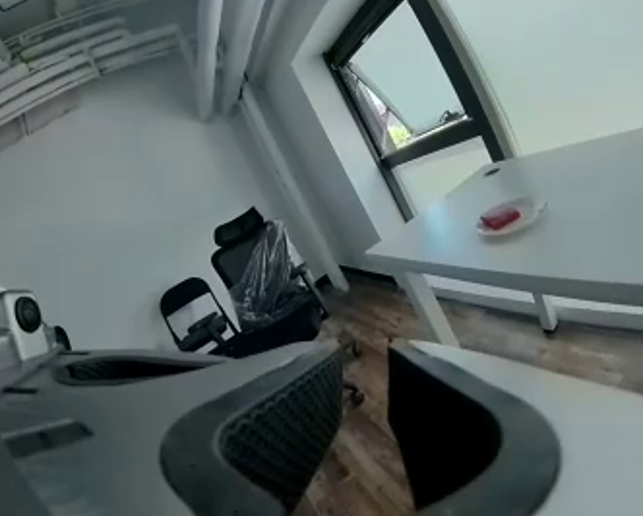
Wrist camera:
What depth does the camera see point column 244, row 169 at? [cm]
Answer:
About 258.0 cm from the camera.
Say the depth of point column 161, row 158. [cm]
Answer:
Close to 233.6 cm.
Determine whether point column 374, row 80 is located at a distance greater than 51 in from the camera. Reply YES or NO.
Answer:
YES.
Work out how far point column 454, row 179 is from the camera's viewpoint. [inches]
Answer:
59.4 in, roughly.
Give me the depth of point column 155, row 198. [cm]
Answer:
It's 236.8 cm away.
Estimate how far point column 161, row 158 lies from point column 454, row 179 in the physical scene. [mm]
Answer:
Just about 2358 mm.
